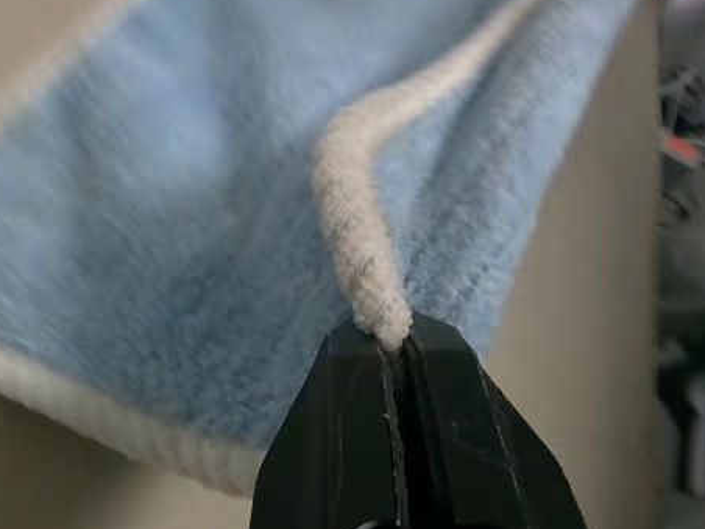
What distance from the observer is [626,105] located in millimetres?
303

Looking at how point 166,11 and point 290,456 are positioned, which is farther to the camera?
point 166,11

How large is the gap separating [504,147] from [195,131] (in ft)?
0.298

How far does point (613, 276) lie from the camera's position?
23.9cm

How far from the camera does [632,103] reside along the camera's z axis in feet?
1.003

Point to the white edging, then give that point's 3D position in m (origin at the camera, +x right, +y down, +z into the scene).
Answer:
(365, 252), at (0.002, -0.002, 0.093)

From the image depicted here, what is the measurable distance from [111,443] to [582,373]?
15.0 cm

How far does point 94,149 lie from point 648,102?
0.875 ft

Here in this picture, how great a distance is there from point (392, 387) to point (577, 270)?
175 millimetres

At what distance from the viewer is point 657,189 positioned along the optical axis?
283 millimetres

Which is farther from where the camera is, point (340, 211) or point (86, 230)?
point (86, 230)

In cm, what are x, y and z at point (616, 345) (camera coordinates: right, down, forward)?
(9.3, 2.9, 21.9)

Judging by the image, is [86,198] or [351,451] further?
[86,198]

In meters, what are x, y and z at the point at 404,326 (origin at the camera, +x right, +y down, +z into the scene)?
(0.007, 0.009, 0.085)

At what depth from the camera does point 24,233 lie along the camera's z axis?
0.149 m

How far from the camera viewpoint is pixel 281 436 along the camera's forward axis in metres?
0.068

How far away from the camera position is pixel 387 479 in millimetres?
62

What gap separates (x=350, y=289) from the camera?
0.092 metres
